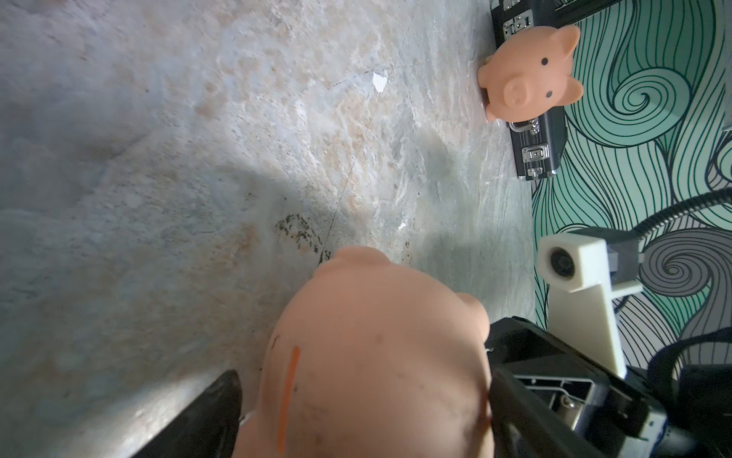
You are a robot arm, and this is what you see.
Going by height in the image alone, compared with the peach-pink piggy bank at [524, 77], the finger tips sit lower.
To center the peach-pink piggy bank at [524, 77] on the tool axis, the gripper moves 21 centimetres right and 11 centimetres up.
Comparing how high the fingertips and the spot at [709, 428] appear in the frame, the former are higher.
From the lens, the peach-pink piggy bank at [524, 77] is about 33 centimetres away.
